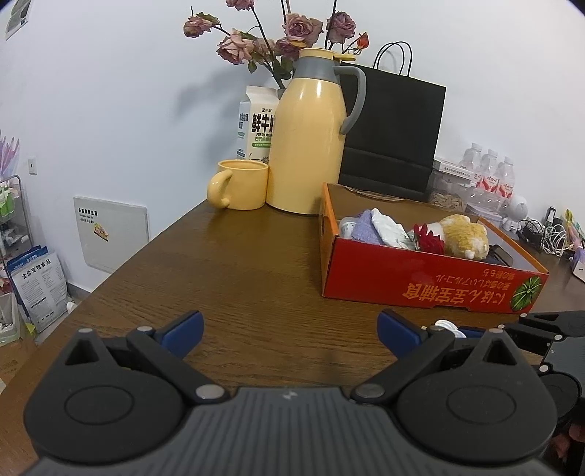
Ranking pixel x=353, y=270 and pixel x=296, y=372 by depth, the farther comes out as pixel x=353, y=270.
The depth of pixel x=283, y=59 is 51.6 centimeters.
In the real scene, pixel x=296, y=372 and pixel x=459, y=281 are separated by 20.4 centimeters, point to point.
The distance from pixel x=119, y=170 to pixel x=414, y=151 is 92.9 centimeters.
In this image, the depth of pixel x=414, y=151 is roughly 55.8 centimeters.
